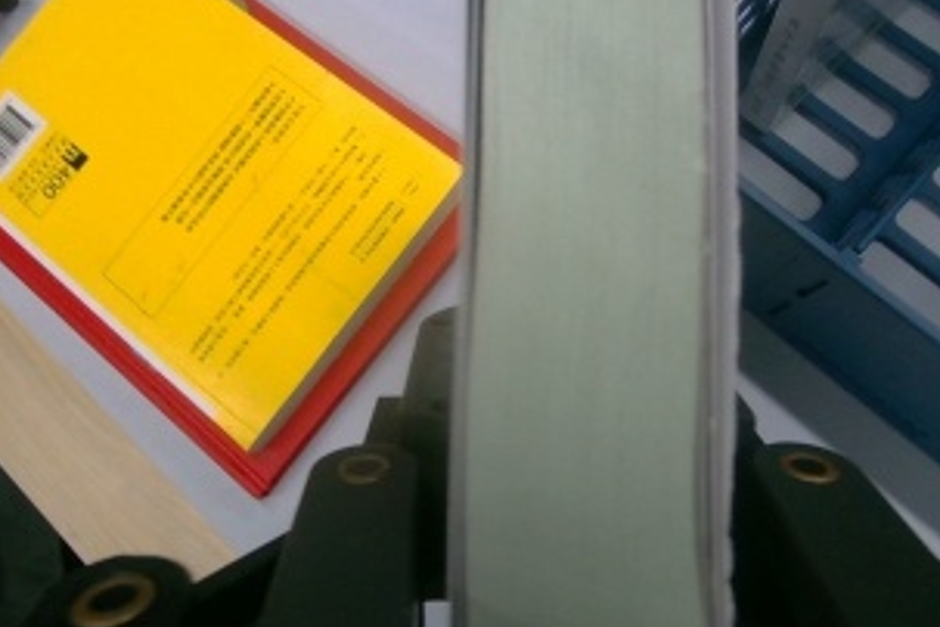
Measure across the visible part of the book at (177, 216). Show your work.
Actual size ≈ 17.2 cm
Opposite edges: (84, 334), (317, 43)
Apparent size = √((317 − 84)² + (334 − 43)²) = 373 px
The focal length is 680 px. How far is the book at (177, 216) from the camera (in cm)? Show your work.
Depth = focal length × actual size ÷ apparent size = 680 × 17.2 ÷ 373 = 31.4 cm
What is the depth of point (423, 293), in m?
0.295
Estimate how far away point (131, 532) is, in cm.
31.7
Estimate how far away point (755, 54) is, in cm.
28.9
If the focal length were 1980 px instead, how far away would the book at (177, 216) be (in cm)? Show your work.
Depth = focal length × actual size ÷ apparent size = 1980 × 17.2 ÷ 373 = 91.3 cm
